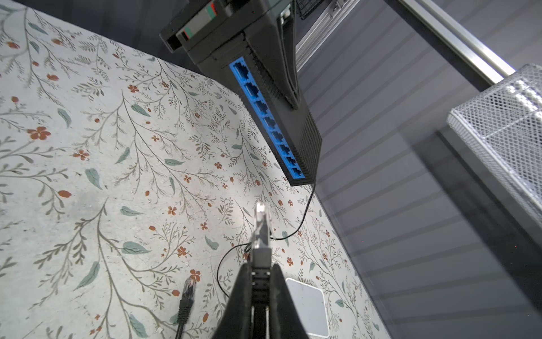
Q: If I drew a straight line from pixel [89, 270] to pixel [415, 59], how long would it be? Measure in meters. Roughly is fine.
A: 0.72 meters
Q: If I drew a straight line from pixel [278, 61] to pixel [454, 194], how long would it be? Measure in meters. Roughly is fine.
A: 0.53 meters
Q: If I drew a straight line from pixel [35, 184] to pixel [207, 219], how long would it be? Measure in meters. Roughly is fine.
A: 0.20 meters
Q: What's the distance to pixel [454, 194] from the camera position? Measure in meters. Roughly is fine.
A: 0.43 meters
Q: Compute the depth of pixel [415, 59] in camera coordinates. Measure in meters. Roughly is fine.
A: 0.48 meters
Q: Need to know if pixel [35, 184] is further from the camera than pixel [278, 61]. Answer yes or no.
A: Yes
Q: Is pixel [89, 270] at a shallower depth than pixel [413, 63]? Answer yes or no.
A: Yes
